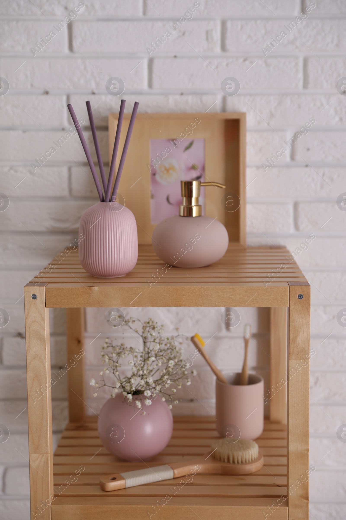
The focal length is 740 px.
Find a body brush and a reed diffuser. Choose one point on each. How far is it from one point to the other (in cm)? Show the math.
Body brush: pixel (204, 464), depth ≈ 104.5 cm
Reed diffuser: pixel (108, 213), depth ≈ 97.4 cm
Offset across the image ≈ 37.3 cm
Depth offset = 104.5 − 97.4 = 7.1 cm
Total distance = √(offset across the image² + depth offset²) = √(37.3² + 7.1²) = 38.0 cm
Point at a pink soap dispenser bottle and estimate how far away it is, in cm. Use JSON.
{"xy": [191, 232], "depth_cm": 101.2}
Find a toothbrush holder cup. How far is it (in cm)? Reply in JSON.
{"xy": [240, 407], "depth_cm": 111.5}
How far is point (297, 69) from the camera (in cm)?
115.5
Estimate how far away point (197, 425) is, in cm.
120.5
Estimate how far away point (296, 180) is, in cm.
118.1
